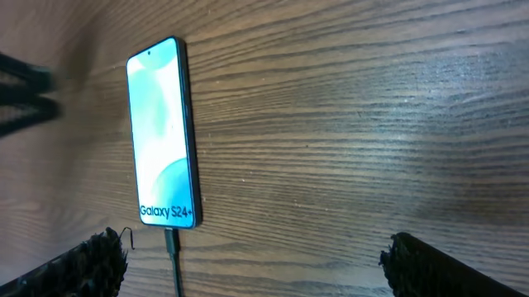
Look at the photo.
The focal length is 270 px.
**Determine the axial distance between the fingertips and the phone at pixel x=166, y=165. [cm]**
Looks like 12.5 centimeters.

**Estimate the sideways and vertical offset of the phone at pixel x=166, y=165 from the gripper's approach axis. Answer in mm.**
Shift 81 millimeters to the left and 36 millimeters down.

